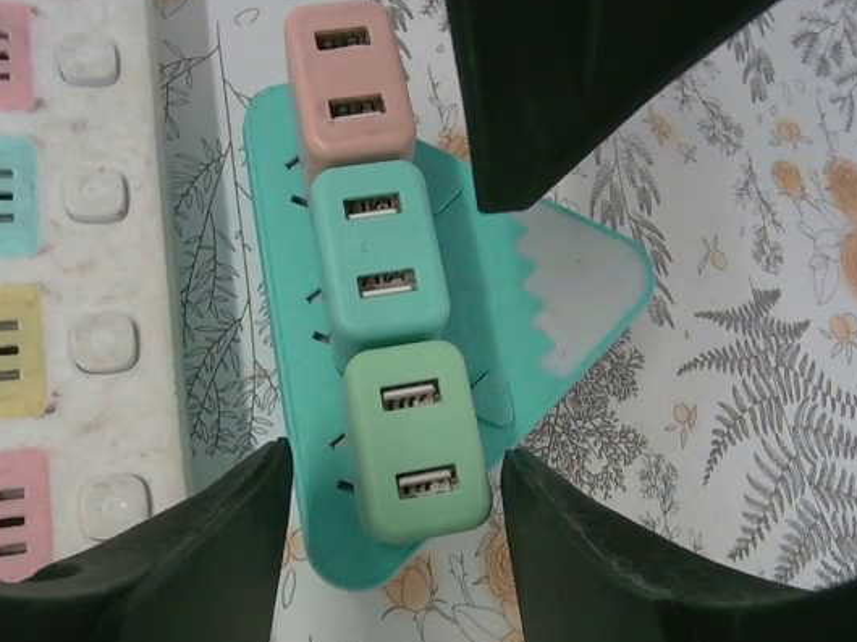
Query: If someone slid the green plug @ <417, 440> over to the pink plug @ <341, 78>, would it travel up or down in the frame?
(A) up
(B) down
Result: (A) up
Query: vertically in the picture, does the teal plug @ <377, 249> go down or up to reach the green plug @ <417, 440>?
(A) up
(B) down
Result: (B) down
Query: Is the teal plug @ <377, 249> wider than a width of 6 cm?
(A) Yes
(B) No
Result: (B) No
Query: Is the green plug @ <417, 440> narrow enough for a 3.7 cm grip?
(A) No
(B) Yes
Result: (B) Yes
